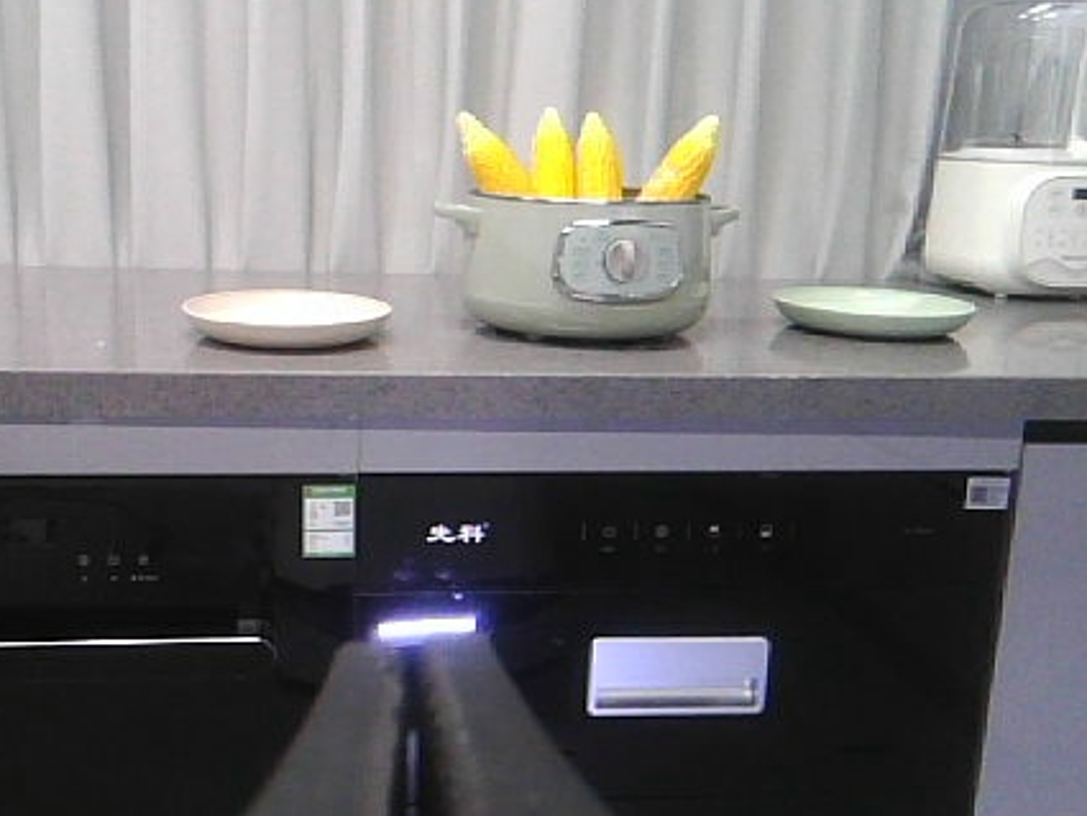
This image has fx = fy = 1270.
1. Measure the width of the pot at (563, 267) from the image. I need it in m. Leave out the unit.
0.12
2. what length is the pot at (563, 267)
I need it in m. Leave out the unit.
0.23
